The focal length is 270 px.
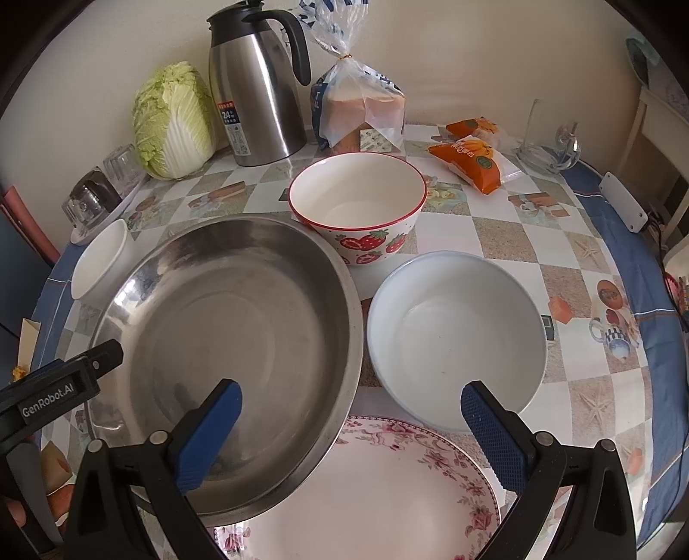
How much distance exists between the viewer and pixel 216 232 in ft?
0.665

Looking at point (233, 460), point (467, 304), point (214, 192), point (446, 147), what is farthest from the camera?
point (214, 192)

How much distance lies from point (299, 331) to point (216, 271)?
102 mm

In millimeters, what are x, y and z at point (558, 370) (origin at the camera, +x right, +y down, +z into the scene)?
(174, 56, 164)

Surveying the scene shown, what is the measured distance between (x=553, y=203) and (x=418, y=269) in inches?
11.08

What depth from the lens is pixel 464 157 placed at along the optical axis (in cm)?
26.1

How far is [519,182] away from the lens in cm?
28.5

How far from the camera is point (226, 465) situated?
0.422 feet

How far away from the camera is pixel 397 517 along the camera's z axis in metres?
0.125

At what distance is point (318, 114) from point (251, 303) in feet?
0.836

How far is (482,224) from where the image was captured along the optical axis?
0.247m

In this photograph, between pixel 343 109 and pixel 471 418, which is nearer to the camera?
pixel 471 418

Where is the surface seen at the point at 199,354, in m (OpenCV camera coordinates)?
(-0.110, 0.037, 0.169)

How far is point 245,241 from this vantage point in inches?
8.08

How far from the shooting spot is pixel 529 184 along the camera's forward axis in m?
0.284

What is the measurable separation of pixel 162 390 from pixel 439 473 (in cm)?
20.2

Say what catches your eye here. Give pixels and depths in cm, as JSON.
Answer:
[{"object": "large round stainless-steel basin", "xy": [241, 327], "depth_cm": 17.9}, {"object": "plain pale-blue ceramic bowl", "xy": [456, 331], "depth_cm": 17.6}]

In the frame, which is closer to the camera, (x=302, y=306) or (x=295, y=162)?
(x=302, y=306)
